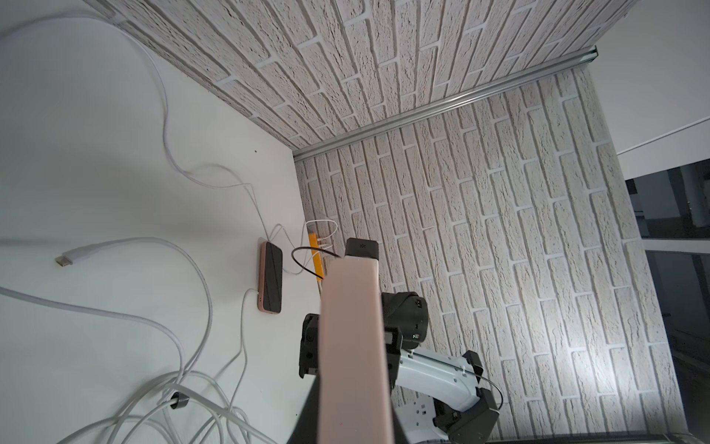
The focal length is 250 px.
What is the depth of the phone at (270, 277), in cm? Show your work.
Physical size ≈ 14.4 cm
Endpoints: (269, 312), (272, 243)
Size in pixels = sqrt((272 - 269)^2 + (312 - 243)^2) = 69 px
Depth = focal length * physical size / size in pixels = 250 * 14.4 / 69 = 52.2 cm
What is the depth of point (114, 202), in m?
0.301
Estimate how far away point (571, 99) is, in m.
0.710
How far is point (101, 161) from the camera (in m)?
0.298
